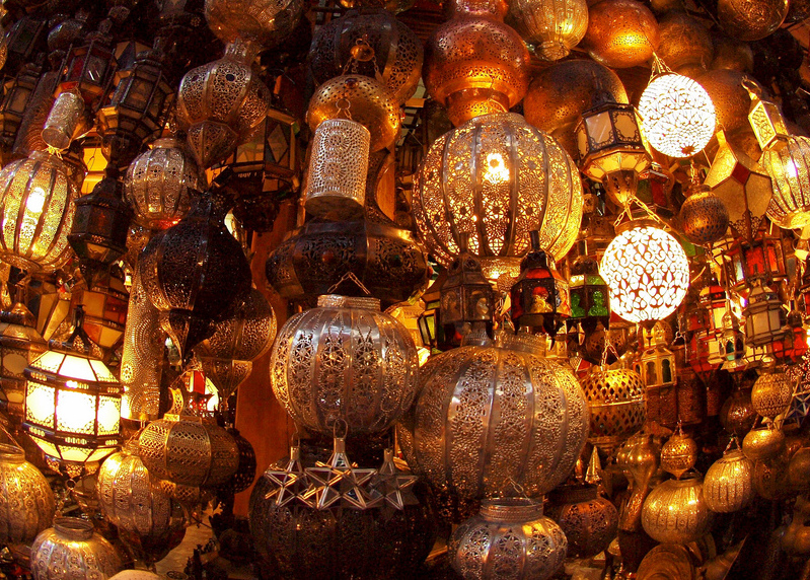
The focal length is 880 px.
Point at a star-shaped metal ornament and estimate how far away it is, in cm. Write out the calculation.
Pixel: (340, 483)
Edges: (306, 467), (381, 500)
Apparent size = √((381 − 306)² + (500 − 467)²) = 82 px
Real size ≈ 16.5 cm
Depth = focal length × real size ÷ apparent size = 880 × 16.5 ÷ 82 = 177.1 cm
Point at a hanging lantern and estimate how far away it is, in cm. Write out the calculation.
Pixel: (485, 431)
Edges: (414, 433), (584, 407)
Apparent size = √((584 − 414)² + (433 − 407)²) = 172 px
Real size ≈ 36.9 cm
Depth = focal length × real size ÷ apparent size = 880 × 36.9 ÷ 172 = 188.8 cm
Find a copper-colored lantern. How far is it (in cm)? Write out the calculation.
Pixel: (495, 195)
Edges: (416, 191), (580, 191)
Apparent size = 580 − 416 = 164 px
Real size ≈ 37.6 cm
Depth = focal length × real size ÷ apparent size = 880 × 37.6 ÷ 164 = 201.8 cm
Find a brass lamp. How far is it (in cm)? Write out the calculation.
Pixel: (72, 401)
Edges: (76, 309), (80, 463)
Apparent size = √((80 − 76)² + (463 − 309)²) = 154 px
Real size ≈ 40.8 cm
Depth = focal length × real size ÷ apparent size = 880 × 40.8 ÷ 154 = 233.1 cm
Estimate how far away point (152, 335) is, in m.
2.452
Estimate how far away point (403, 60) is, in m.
2.316
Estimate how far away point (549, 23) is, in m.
2.504
